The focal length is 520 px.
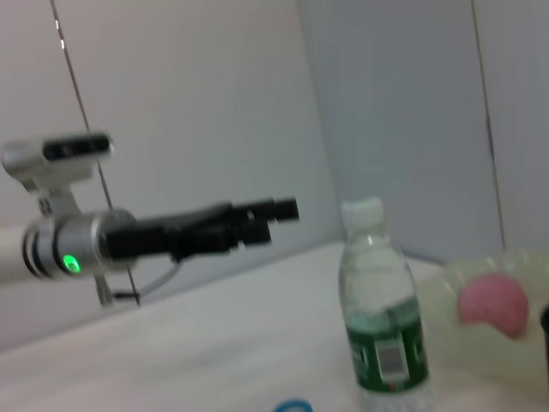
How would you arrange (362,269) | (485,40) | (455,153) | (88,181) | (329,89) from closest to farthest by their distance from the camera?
(362,269) → (485,40) → (455,153) → (88,181) → (329,89)

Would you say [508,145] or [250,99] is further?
[250,99]

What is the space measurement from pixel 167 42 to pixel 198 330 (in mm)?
444

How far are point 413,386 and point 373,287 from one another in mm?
84

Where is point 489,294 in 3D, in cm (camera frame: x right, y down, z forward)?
(19.5, 8.2, 48.8)

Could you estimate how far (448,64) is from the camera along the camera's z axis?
2.068ft

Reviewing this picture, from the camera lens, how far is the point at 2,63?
28.31 inches

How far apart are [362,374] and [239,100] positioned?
1.890ft

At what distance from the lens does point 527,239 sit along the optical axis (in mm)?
589

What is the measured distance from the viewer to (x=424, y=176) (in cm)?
72.4

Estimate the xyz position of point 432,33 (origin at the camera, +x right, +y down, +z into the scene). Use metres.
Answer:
(0.187, -0.213, 0.641)

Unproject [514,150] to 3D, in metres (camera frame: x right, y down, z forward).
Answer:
(0.256, -0.062, 0.574)

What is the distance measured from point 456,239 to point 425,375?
0.329 m

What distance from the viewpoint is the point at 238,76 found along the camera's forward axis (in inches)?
34.30

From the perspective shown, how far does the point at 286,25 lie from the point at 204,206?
0.345 meters

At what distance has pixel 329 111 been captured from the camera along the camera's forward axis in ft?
2.974

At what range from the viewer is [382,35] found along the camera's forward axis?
2.392 ft

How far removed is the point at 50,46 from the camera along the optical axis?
0.743 meters

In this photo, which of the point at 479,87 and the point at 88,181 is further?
the point at 88,181

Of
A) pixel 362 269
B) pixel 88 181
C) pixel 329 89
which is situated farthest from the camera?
pixel 329 89

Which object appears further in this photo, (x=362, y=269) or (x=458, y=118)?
(x=458, y=118)

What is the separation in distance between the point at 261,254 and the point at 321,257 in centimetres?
10.8

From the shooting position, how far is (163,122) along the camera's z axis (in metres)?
0.822
